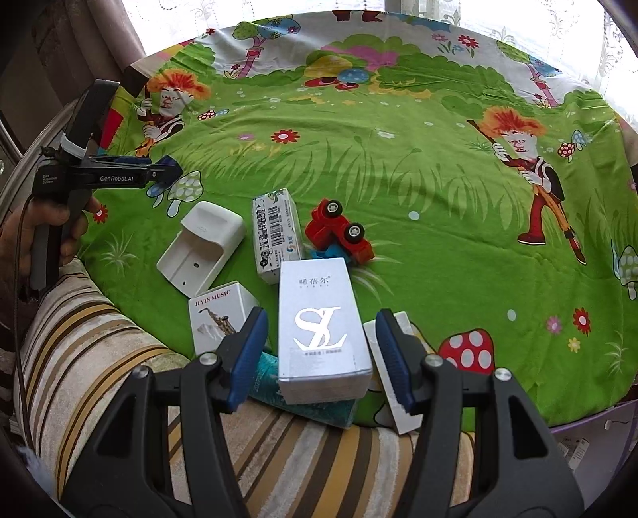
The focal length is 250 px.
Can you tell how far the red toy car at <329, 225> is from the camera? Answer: 6.9 inches
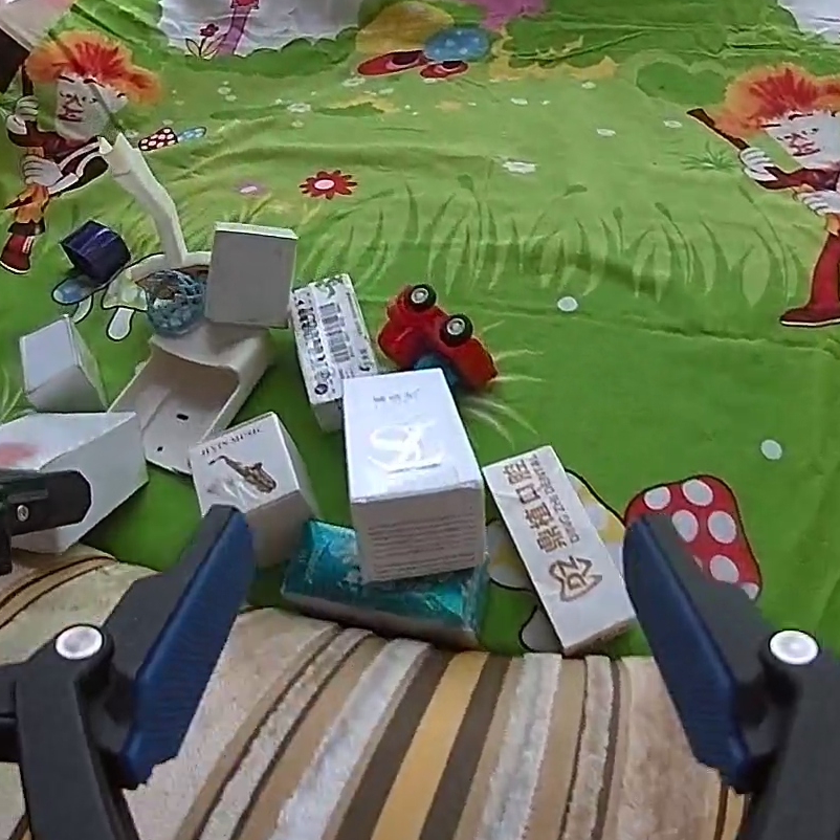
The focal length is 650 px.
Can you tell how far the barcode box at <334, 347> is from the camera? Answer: 11.4 inches
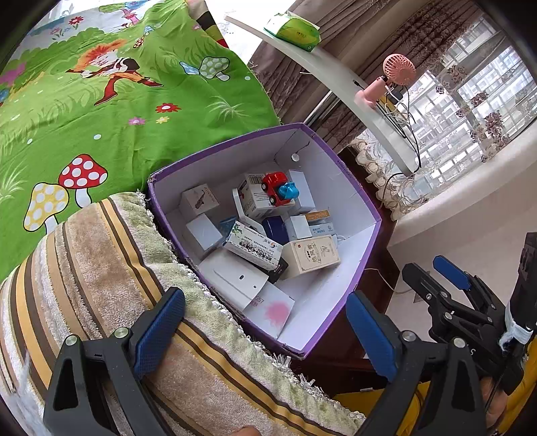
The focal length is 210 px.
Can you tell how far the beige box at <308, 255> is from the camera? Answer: 12.3 inches
